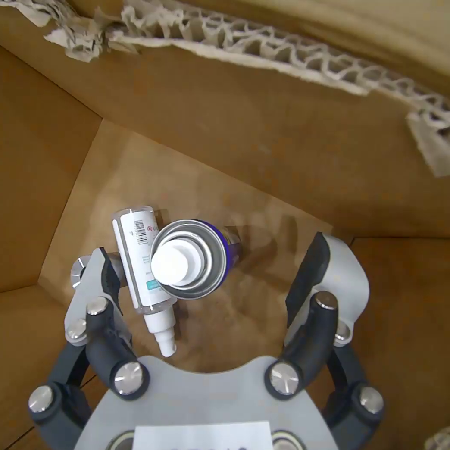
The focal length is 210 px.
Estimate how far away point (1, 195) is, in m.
0.183
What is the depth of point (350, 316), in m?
0.076
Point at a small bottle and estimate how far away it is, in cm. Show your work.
Pixel: (140, 263)
Opposite edges: (130, 208), (168, 355)
Apparent size = √((168 - 130)² + (355 - 208)²) = 152 px
Physical size ≈ 14.0 cm
Distance from the camera = focal length · physical size / apparent size = 210 · 14.0 / 152 = 19.3 cm
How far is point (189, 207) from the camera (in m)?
0.215
